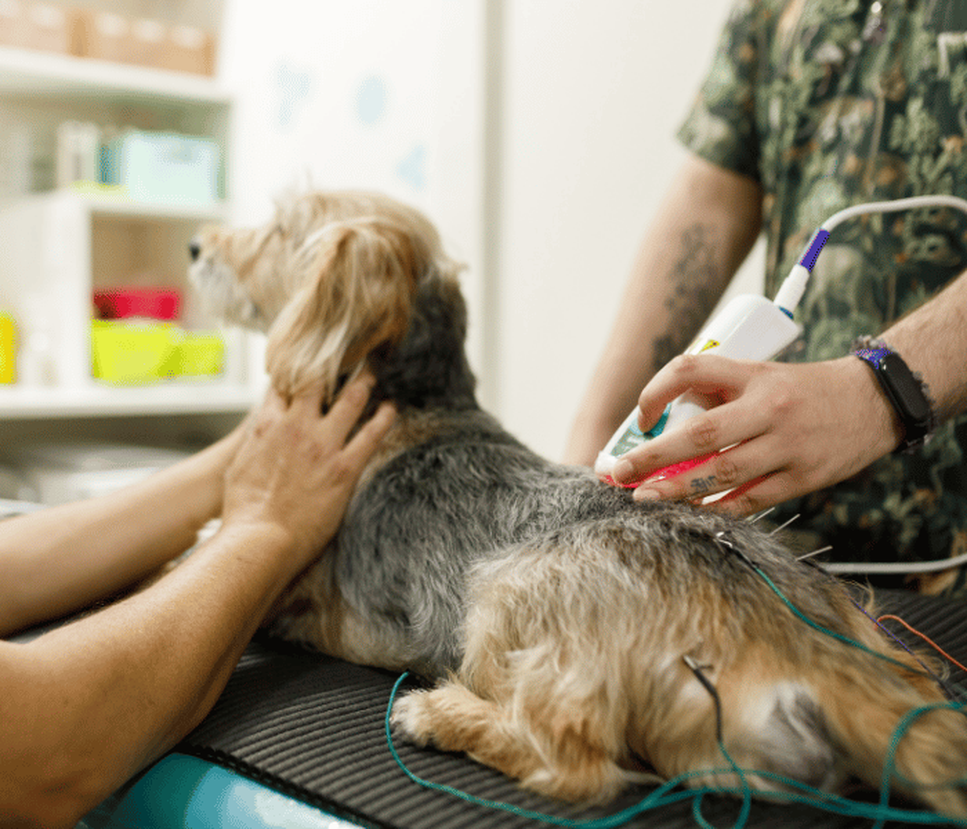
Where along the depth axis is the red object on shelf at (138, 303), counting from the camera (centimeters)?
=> 203.3
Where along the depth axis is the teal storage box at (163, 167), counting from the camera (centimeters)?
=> 203.5
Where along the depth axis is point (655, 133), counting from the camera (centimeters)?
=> 160.9
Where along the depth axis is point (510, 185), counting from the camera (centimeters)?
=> 181.0
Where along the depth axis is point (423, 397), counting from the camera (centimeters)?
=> 119.0
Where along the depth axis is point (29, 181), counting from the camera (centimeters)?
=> 206.9
